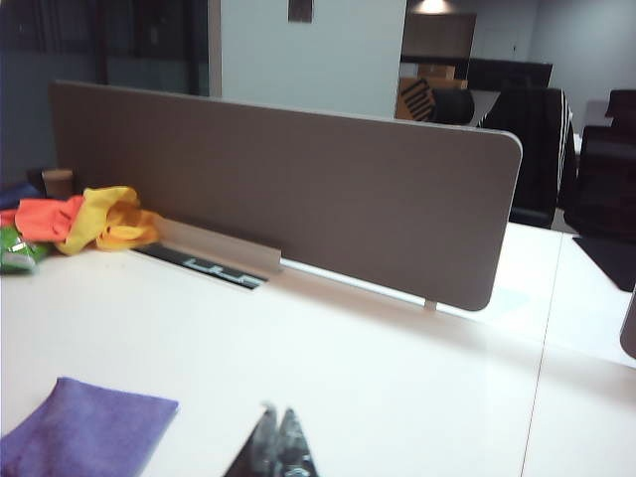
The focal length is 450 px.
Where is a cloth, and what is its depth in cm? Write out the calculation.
Position in the image: (93, 431)
Endpoints: (17, 427), (165, 427)
Size in pixels = 165 - 17 = 148 px
True size: about 16.5 cm
Depth = focal length * true size / size in pixels = 450 * 16.5 / 148 = 50.2 cm
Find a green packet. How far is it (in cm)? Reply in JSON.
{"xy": [21, 255], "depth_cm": 88.0}
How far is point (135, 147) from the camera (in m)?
1.105
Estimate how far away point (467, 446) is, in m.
0.546
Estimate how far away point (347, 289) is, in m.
0.923
